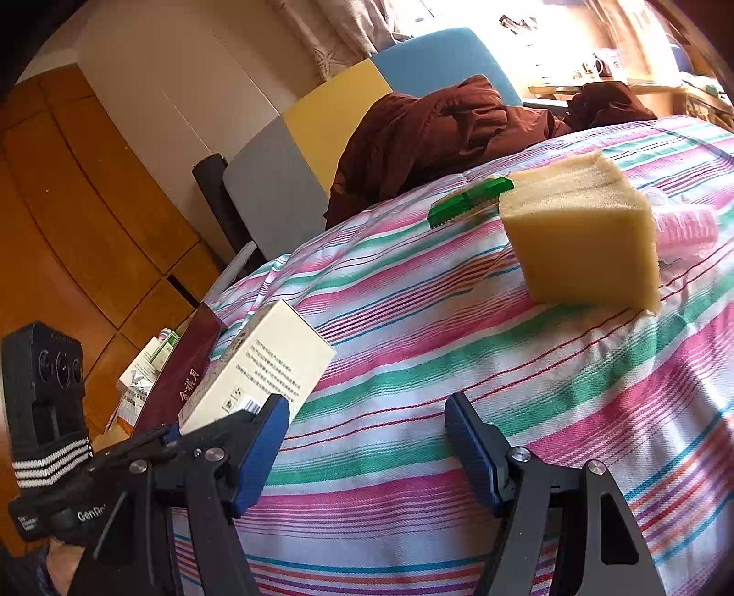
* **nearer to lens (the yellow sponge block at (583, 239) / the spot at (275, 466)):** yellow sponge block at (583, 239)
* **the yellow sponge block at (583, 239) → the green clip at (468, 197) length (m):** 0.08
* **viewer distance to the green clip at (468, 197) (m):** 0.15
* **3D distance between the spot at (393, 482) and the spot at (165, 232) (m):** 1.58
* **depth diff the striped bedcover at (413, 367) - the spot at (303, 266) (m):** -0.18
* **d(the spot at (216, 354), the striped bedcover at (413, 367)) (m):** 0.27
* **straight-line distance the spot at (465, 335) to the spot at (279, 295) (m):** 0.22
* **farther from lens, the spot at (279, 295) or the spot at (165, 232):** spot at (165, 232)
